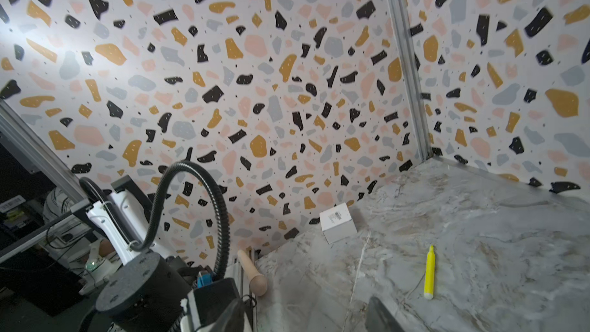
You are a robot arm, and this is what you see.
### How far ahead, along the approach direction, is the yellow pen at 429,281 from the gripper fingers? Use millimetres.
241 mm

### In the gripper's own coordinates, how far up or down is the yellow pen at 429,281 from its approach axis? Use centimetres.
down by 25.8 cm

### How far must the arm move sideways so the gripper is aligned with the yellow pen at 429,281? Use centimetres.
right by 24.0 cm

